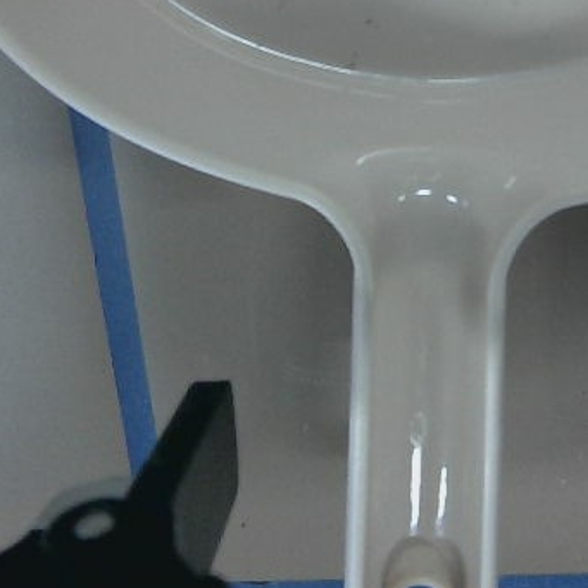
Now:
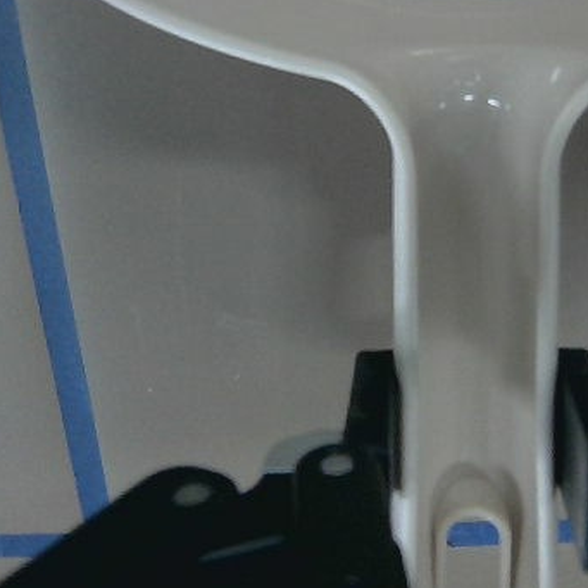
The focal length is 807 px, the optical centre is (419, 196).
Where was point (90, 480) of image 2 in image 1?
hidden
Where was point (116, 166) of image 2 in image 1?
[196, 219]
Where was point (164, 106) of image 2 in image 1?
hidden
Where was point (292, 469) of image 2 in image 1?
on the gripper
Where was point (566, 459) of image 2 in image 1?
on the gripper
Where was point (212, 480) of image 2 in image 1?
on the gripper
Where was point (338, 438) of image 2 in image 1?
on the gripper
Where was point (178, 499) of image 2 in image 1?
on the gripper
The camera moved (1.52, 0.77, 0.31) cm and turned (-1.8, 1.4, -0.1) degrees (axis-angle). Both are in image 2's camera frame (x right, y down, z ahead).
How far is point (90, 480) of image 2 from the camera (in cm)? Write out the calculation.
Same point in image 1: hidden, so can't triangulate
Depth ≈ 26.0 cm
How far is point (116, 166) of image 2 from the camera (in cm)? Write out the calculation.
Same point in image 1: (196, 219)
Lens distortion: small
With the camera's turn undone = (196, 219) rotated by (1.8, -1.4, 0.1) degrees = (175, 193)
Shift in x = 175 - 116 = 59 px
Pixels from centre = 175 - 419 = -244 px
Depth = (focal length * move right - pixels from centre * move ahead) / shift = (807 * 1.52 - (-244) * 0.31) / 59 = (1226.64 - (-75.64)) / 59 = 1302.28 / 59 = 22.1 cm
